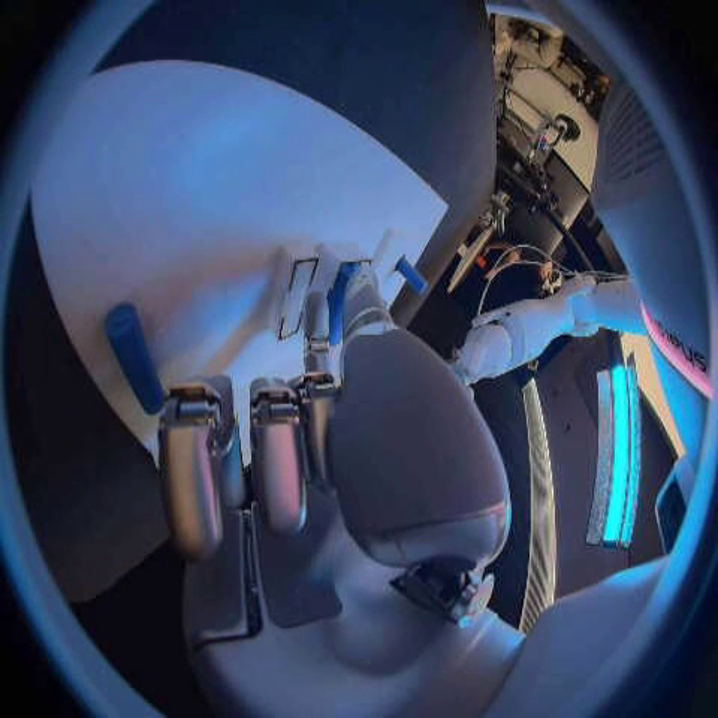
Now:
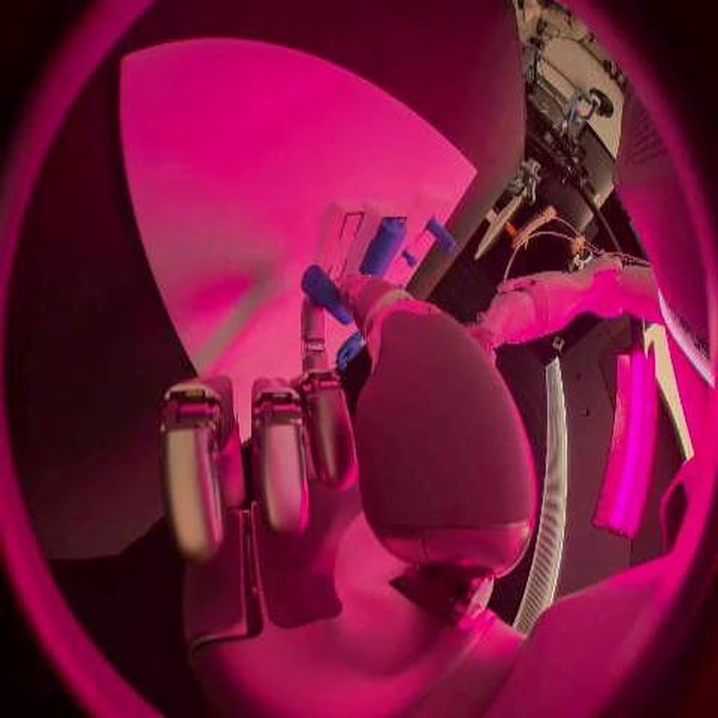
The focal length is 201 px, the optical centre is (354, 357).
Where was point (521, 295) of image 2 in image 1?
[496, 327]
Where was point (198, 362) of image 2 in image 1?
[140, 428]
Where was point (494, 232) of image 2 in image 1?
[464, 267]
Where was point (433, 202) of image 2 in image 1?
[400, 242]
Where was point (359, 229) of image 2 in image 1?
[314, 278]
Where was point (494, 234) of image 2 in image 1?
[464, 268]
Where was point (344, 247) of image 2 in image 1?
[297, 299]
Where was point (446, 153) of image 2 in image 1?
[415, 188]
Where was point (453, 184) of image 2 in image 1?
[424, 222]
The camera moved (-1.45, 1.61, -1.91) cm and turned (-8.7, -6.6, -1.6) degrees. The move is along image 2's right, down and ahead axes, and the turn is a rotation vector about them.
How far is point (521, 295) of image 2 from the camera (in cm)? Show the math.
Match in image 1: (496, 327)
Lens distortion: too large to triangulate
Estimated depth: about 33.4 cm
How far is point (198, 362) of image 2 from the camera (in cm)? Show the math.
Match in image 1: (140, 428)
Lens distortion: too large to triangulate
Estimated depth: about 12.0 cm
